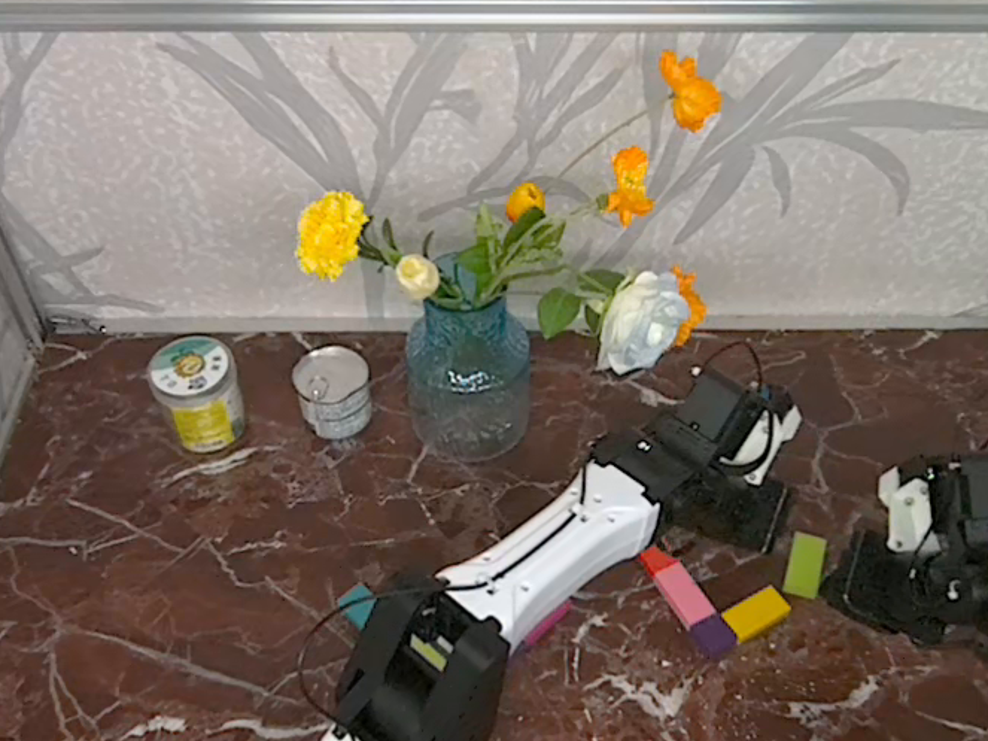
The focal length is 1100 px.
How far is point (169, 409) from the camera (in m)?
1.079
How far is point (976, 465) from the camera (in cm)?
77.8
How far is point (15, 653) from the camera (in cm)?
97.8
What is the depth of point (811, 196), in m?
1.152
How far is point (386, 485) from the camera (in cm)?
110.1
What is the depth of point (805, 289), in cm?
125.3
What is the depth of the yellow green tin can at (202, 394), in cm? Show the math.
Physical span ≈ 12.4 cm
Edge pixels: (176, 337), (229, 450)
Apparent span = √((229 − 176)² + (450 − 337)²) = 125 px
Distance from the camera = focal length × physical span / apparent span = 1100 × 12.4 / 125 = 109.1 cm
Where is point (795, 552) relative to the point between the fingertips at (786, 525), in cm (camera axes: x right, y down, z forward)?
0.7, 2.5, -0.4
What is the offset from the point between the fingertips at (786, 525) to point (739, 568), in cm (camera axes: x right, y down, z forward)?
-4.4, 4.1, 0.0
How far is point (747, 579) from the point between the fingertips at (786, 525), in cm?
6.3
